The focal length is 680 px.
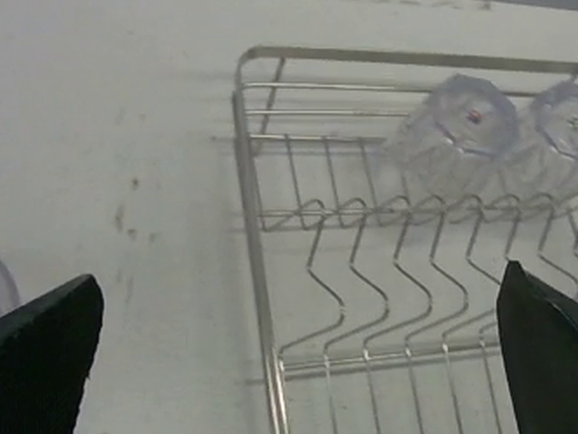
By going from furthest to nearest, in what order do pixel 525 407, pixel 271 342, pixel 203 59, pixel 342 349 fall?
1. pixel 203 59
2. pixel 342 349
3. pixel 271 342
4. pixel 525 407

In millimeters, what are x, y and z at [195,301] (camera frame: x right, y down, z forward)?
(-63, 57, 466)

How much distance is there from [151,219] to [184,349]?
0.094m

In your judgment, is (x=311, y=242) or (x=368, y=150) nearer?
(x=311, y=242)

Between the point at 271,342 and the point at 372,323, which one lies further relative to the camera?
the point at 372,323

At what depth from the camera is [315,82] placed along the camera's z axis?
0.564 m

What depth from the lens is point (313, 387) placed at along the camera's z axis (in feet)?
1.521

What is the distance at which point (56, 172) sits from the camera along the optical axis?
0.477 metres

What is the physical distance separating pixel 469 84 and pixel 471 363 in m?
0.206

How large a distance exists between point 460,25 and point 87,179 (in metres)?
0.376

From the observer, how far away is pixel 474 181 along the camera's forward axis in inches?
17.98

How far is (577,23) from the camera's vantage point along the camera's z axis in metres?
0.682

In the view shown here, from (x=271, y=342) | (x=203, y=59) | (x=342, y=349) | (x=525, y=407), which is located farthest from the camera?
(x=203, y=59)

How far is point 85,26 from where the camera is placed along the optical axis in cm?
52.9

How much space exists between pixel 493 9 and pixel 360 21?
5.99 inches

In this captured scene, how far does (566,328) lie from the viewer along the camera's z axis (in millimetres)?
108

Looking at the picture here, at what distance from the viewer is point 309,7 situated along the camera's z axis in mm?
595

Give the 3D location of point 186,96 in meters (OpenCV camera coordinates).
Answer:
(-0.078, -0.093, 0.527)

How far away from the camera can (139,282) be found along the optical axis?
0.462 meters

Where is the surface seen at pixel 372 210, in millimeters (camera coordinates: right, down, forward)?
(65, -5, 522)

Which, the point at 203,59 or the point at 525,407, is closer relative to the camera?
the point at 525,407

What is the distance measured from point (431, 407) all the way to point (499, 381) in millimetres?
61

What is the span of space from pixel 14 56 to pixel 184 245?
0.618ft
